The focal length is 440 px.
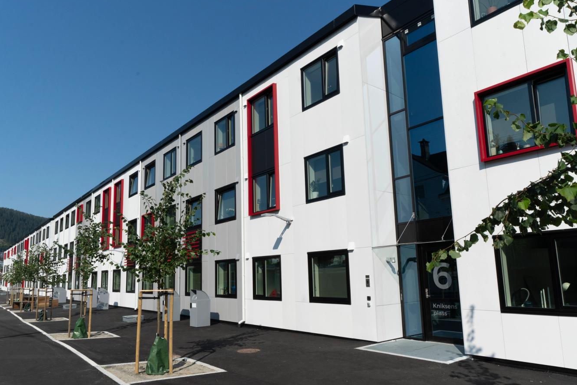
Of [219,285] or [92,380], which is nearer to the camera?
[92,380]

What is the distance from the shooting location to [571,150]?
8642 millimetres

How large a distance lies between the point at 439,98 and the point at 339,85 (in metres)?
3.42

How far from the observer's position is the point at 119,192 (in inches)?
1366

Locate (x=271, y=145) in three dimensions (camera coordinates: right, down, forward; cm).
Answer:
(-68, -189, 1784)

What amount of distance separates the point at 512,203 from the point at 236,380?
6964mm

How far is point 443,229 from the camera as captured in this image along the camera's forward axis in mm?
11962

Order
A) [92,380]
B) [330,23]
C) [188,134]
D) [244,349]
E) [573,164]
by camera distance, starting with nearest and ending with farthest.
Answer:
1. [573,164]
2. [92,380]
3. [244,349]
4. [330,23]
5. [188,134]

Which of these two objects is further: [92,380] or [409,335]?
[409,335]

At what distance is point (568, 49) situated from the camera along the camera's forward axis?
8914 mm

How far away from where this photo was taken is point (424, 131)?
13043 mm

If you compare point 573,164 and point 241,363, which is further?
point 241,363

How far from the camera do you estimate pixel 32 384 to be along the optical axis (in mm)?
8863

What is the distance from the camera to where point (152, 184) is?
29329 mm

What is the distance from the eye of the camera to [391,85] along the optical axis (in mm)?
14323

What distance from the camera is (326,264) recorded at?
14.7 m

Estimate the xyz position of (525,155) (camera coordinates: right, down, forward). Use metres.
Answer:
(5.07, -0.80, 9.26)

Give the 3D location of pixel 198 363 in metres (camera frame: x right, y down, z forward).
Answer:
(-2.20, 4.19, 10.65)

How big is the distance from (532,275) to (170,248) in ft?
28.1

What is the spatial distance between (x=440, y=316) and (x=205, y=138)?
1504 centimetres

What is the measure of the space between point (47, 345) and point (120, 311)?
1516 centimetres

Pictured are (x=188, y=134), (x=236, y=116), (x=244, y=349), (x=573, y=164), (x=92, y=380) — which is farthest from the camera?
(x=188, y=134)

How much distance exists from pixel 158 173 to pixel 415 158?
63.2 ft
